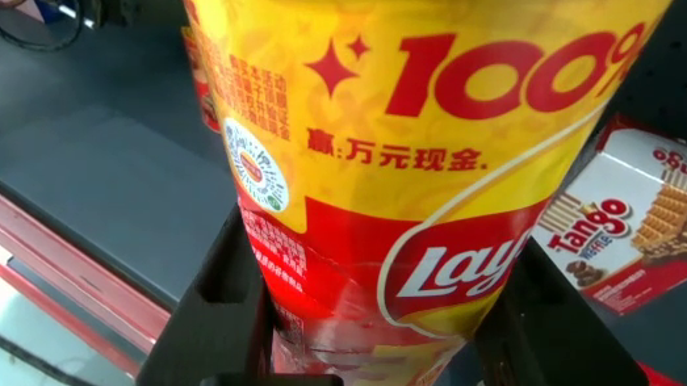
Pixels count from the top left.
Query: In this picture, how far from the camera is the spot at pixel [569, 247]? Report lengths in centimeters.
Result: 34.0 cm.
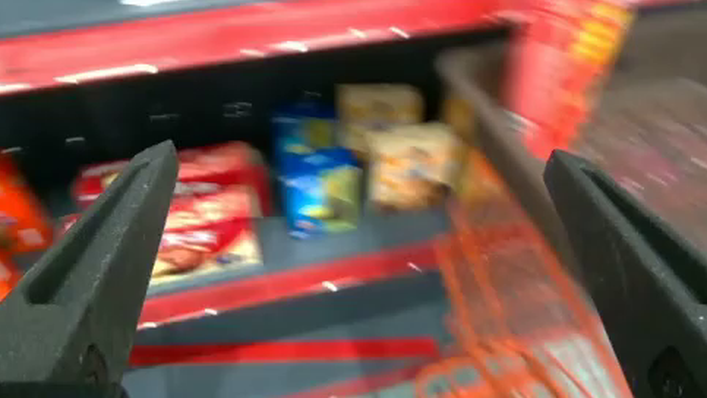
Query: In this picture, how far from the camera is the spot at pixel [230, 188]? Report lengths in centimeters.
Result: 65.1 cm.
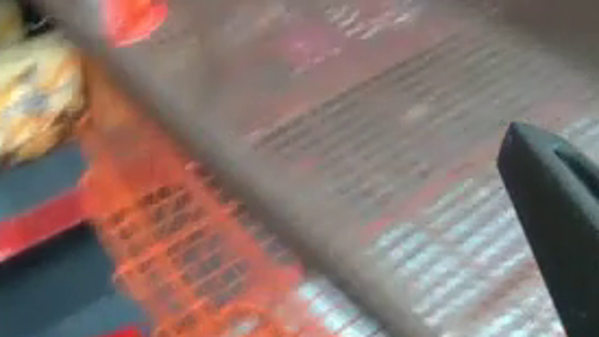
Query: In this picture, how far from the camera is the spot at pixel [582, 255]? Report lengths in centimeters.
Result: 10.6 cm.
